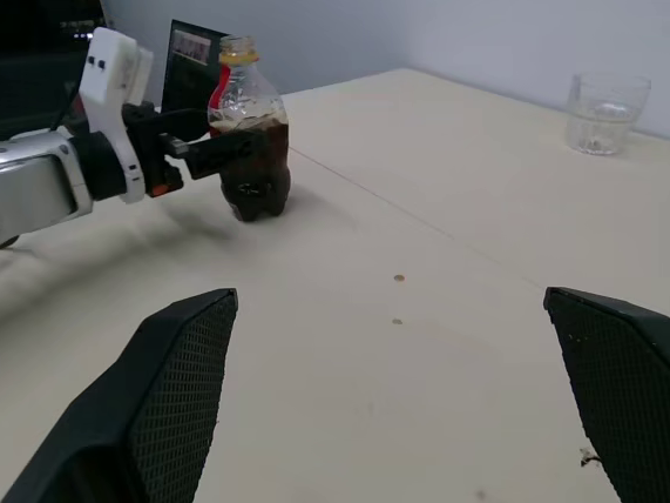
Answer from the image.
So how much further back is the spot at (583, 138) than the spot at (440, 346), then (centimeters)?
24.4 cm
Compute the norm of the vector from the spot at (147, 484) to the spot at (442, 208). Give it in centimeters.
41.7 cm
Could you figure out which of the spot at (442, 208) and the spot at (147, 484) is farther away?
The spot at (442, 208)
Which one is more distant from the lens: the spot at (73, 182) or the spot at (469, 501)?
The spot at (73, 182)
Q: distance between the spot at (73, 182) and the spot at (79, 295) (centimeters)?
9.0 cm
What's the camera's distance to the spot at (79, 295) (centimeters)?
35.2 cm
